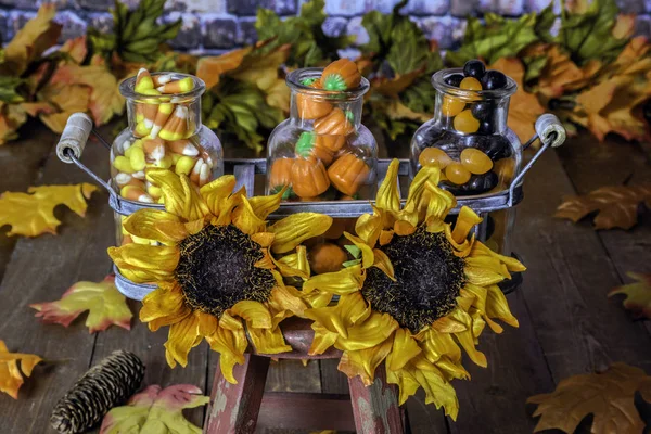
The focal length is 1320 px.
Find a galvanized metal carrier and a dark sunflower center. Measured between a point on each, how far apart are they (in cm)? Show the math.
Galvanized metal carrier: pixel (286, 208), depth: about 79.6 cm
Dark sunflower center: pixel (417, 280), depth: about 78.6 cm
Offset across the image: about 8.9 cm
Depth offset = 79.6 - 78.6 = 1.0 cm
Straight-line distance = sqrt(offset across the image^2 + depth offset^2) = sqrt(8.9^2 + 1.0^2) = 9.0 cm
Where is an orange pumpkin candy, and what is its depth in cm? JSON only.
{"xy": [348, 174], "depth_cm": 80.9}
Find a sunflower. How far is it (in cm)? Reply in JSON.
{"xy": [411, 293], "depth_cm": 78.5}
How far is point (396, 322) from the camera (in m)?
0.785
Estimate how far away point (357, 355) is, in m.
0.787
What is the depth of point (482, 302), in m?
0.784
